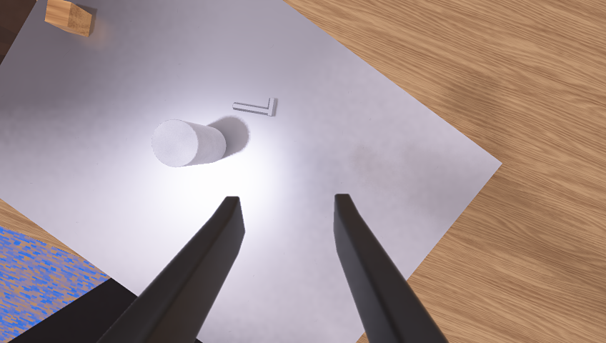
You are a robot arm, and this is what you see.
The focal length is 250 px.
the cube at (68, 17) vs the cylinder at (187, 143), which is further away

cube

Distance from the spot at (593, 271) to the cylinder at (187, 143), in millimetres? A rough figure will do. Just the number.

498

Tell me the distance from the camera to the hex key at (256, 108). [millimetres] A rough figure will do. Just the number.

307

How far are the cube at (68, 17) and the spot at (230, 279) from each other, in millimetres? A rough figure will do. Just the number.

362

